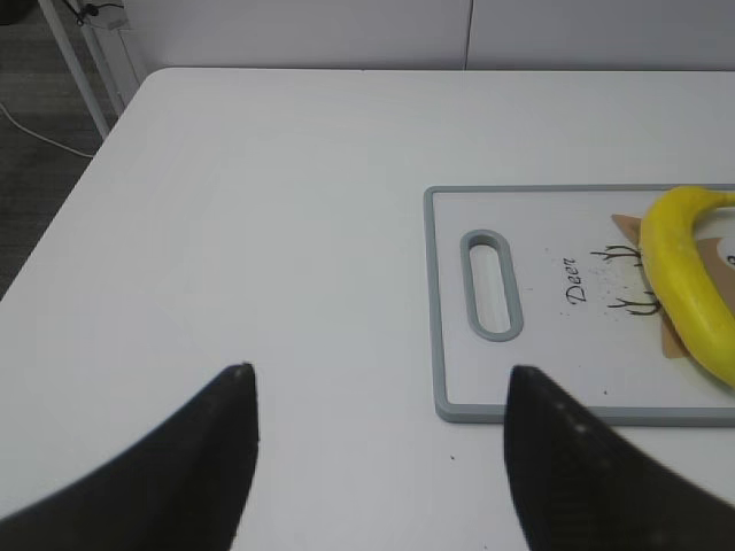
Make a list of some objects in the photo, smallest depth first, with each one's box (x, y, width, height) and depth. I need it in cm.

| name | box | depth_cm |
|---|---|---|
| white cutting board | [425, 186, 310, 240] | 38.6 |
| yellow banana | [640, 186, 95, 201] | 39.9 |

